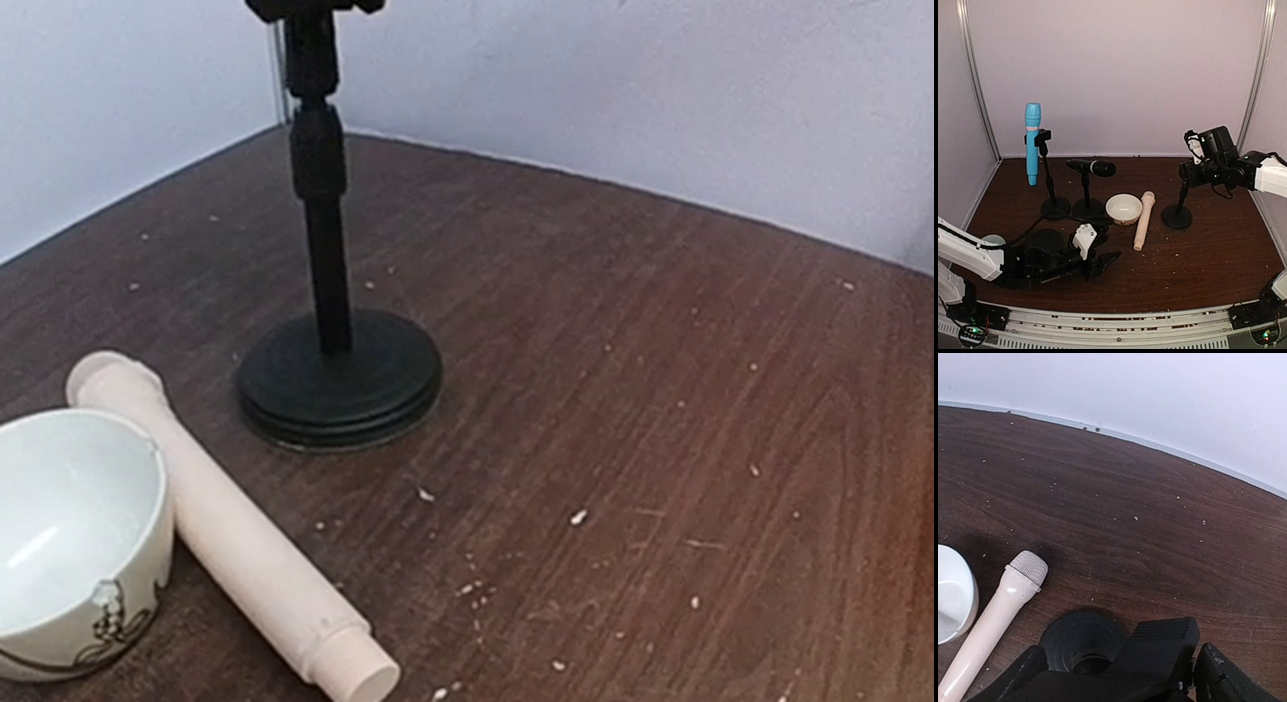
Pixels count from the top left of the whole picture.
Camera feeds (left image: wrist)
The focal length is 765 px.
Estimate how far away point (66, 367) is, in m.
0.44
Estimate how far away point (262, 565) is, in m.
0.28
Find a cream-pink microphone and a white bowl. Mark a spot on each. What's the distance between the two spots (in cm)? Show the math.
Cream-pink microphone: pixel (229, 535), depth ≈ 28.8 cm
White bowl: pixel (37, 535), depth ≈ 30.0 cm
Offset in the image plane ≈ 9.2 cm
Depth offset = 30.0 − 28.8 = 1.2 cm
Distance = √(offset in the image plane² + depth offset²) = √(9.2² + 1.2²) = 9.3 cm
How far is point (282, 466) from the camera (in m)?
0.36
